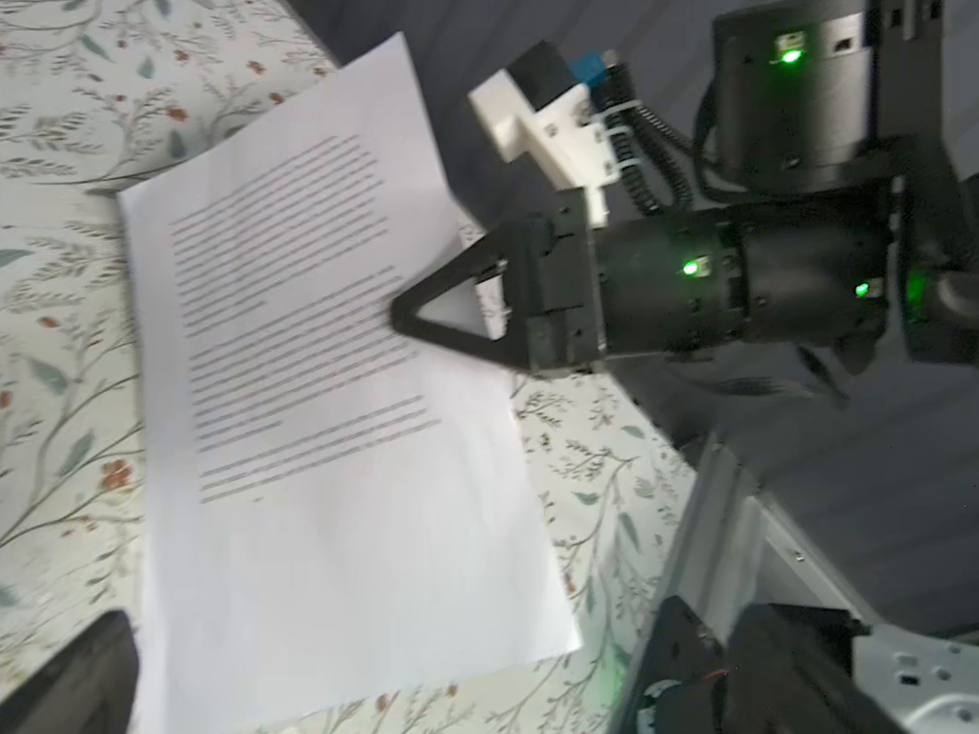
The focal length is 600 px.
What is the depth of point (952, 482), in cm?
54.0
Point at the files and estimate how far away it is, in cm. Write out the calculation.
Position in the image: (316, 366)
Edges: (218, 144), (363, 699)
Span in the image = √((363 - 218)² + (699 - 144)²) = 574 px
Real span ≈ 29.1 cm
Depth = focal length × real span / span in the image = 600 × 29.1 / 574 = 30.4 cm
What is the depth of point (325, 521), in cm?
28.8
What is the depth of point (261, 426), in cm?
31.3
